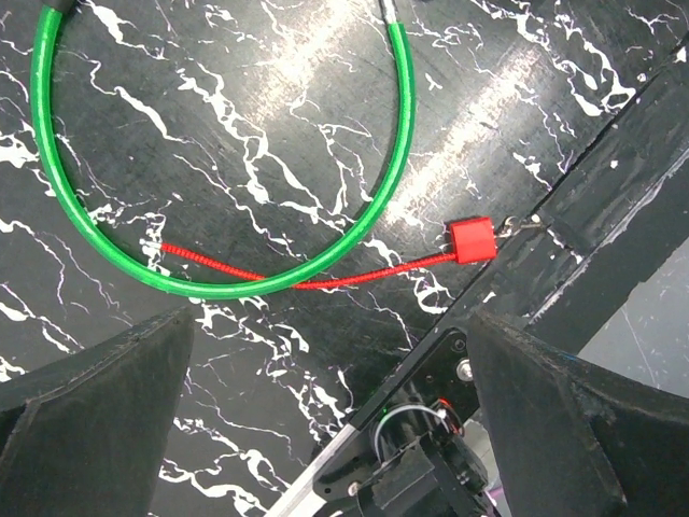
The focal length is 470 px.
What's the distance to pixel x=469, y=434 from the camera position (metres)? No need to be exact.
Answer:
0.43 metres.
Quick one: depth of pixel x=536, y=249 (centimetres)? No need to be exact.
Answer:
40 centimetres.
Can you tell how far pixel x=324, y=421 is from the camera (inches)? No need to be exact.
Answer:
16 inches.
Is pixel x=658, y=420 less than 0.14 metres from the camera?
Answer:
Yep.
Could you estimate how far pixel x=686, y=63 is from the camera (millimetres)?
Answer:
378 millimetres.
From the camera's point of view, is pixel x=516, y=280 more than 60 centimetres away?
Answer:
Nope.
